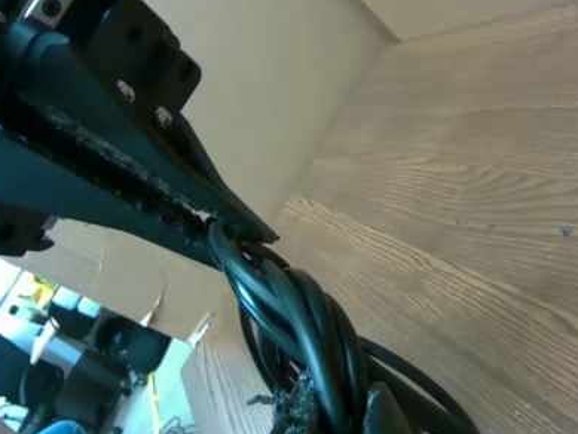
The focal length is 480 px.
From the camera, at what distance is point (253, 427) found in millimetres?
681

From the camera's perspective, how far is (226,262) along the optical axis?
0.126 m

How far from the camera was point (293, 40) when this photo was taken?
980mm

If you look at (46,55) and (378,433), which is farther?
(46,55)

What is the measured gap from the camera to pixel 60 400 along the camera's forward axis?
381.5cm

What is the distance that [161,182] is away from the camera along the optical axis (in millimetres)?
142

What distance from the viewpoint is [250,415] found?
27.76 inches

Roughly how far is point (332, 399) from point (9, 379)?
426.2 centimetres

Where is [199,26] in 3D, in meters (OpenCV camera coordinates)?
(-0.159, -0.349, 0.921)

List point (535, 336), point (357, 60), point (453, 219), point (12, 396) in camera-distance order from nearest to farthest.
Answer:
point (535, 336) → point (453, 219) → point (357, 60) → point (12, 396)

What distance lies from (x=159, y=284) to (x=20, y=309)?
3.360 meters

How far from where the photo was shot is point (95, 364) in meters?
3.923

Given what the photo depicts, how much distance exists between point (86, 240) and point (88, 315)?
1.857ft

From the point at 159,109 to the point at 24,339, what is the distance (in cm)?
421.1

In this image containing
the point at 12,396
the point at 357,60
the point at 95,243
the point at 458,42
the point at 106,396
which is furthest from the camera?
the point at 106,396

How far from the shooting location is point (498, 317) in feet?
1.419

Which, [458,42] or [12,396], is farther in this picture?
[12,396]

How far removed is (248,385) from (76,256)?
0.405 m

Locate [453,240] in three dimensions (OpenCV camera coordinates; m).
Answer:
(0.191, 0.027, 0.539)

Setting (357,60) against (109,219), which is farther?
(357,60)

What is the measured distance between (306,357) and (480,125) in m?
0.588

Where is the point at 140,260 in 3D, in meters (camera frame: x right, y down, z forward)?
(-0.275, 0.083, 0.956)

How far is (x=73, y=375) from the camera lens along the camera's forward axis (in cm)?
386.8
